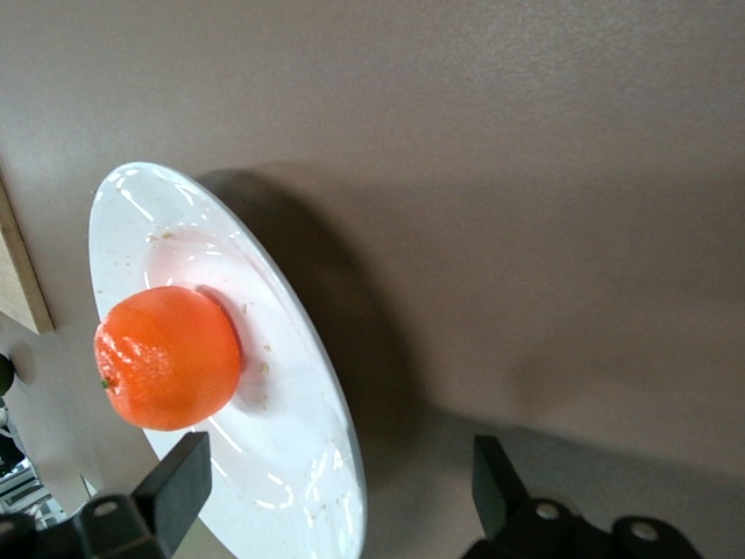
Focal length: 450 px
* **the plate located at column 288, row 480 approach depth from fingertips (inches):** 2.6
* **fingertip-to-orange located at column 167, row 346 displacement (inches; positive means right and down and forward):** [-3.3, -1.0, 1.7]
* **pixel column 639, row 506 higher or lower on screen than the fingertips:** lower
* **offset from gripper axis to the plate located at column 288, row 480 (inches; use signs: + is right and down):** [-1.4, 2.1]
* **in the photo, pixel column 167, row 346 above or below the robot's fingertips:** above
